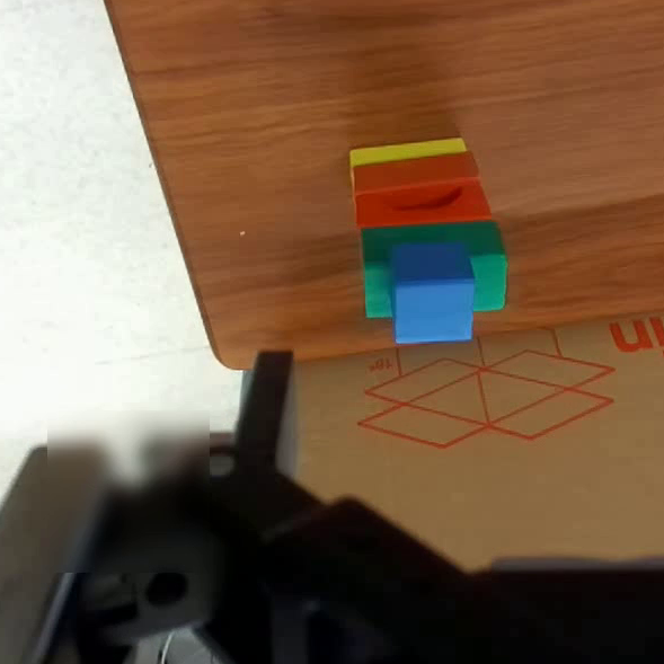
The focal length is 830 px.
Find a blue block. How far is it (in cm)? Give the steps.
Position in the image: (431, 266)
Endpoints: (430, 243), (435, 341)
Size in pixels = √((435 − 430)² + (341 − 243)²) = 98 px
True size ≈ 3.9 cm
Distance from the camera = focal length × true size / size in pixels = 830 × 3.9 / 98 = 33.0 cm
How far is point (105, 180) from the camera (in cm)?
126.1
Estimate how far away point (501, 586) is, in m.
0.091
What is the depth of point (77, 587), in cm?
9.0
